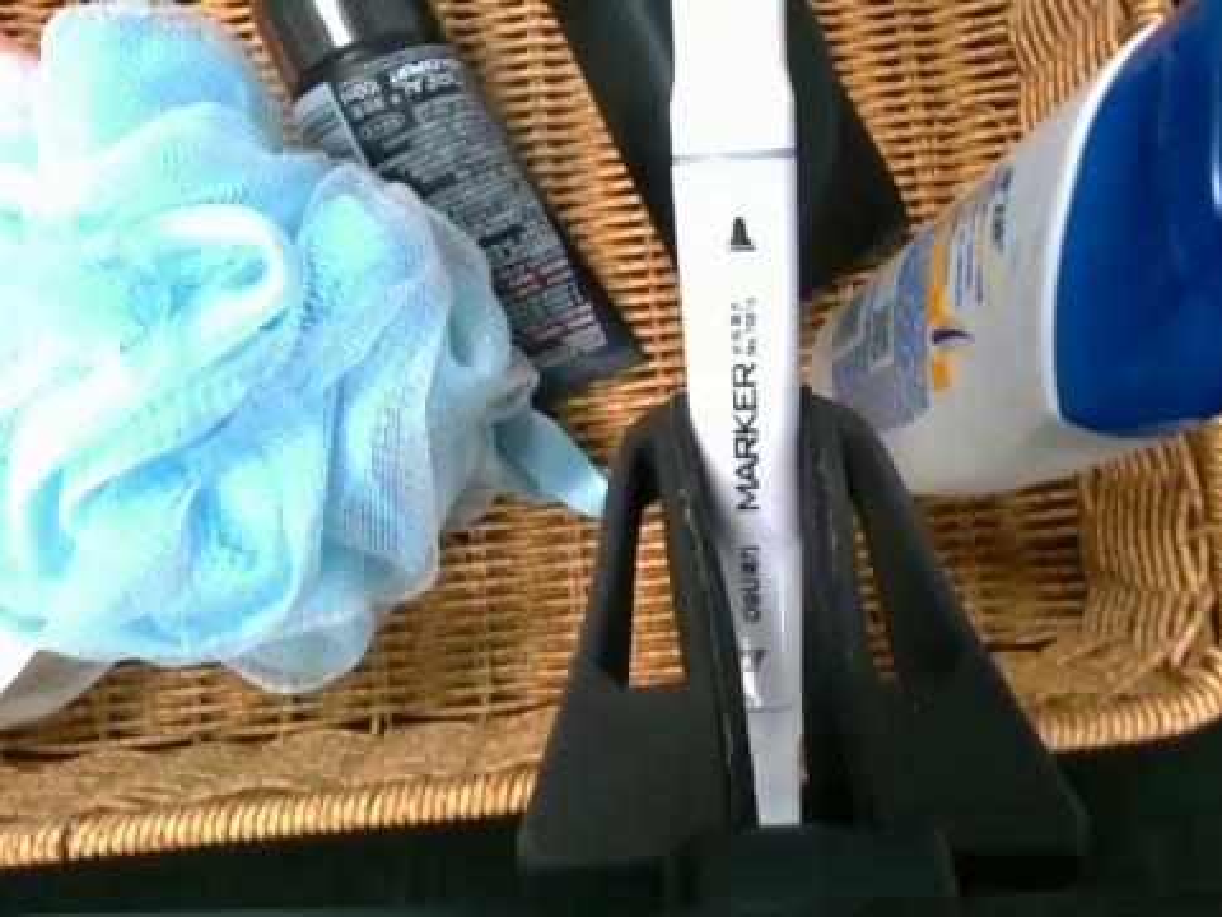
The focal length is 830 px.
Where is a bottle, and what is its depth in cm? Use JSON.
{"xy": [1213, 225], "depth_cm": 8.7}
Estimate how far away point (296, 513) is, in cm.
15.7
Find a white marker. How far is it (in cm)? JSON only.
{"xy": [731, 80], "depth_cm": 9.6}
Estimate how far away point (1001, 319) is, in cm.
12.6
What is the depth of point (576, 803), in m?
0.069
